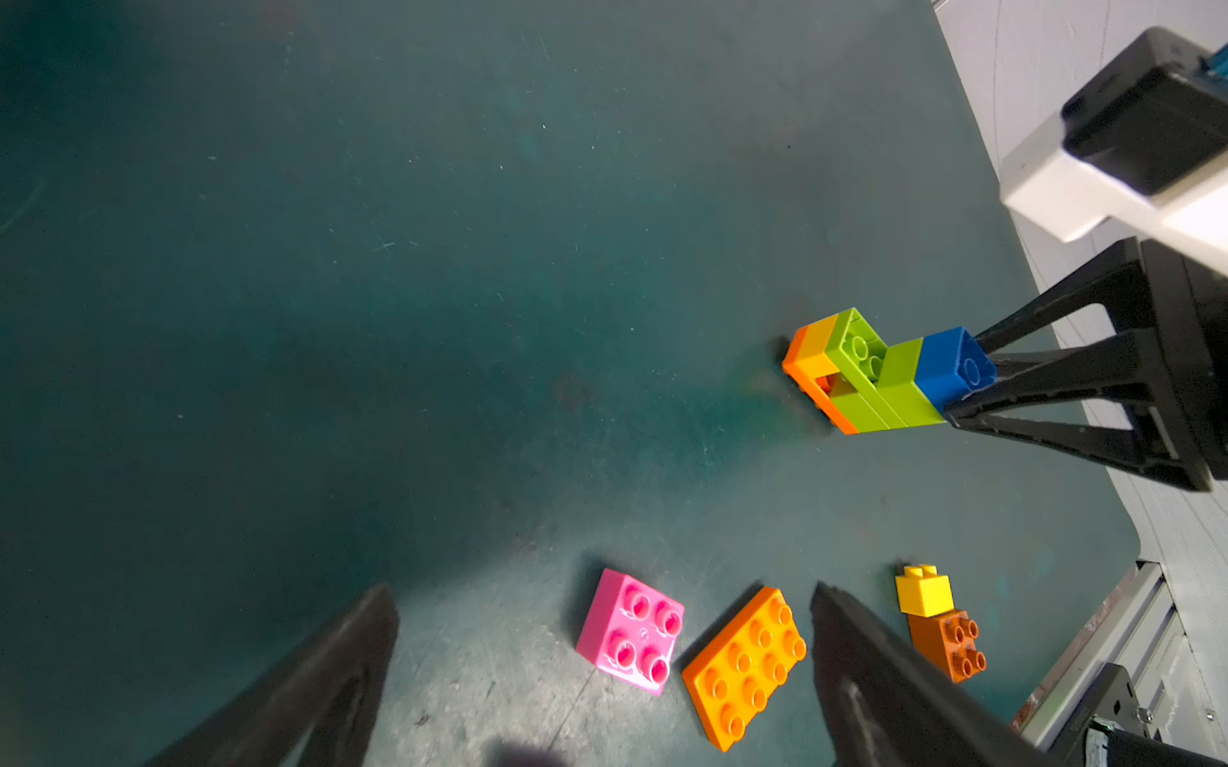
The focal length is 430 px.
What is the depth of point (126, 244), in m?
0.134
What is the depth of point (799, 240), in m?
0.294
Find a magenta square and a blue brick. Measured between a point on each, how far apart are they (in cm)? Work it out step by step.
Magenta square: pixel (633, 624), depth ≈ 16.3 cm
Blue brick: pixel (957, 369), depth ≈ 20.0 cm
Difference in the image plane ≈ 17.9 cm
Depth difference = 20.0 - 16.3 = 3.7 cm
Distance = √(difference in the image plane² + depth difference²) = √(17.9² + 3.7²) = 18.3 cm
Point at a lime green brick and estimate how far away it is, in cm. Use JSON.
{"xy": [905, 397], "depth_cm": 22.1}
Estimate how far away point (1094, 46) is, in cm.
45.5
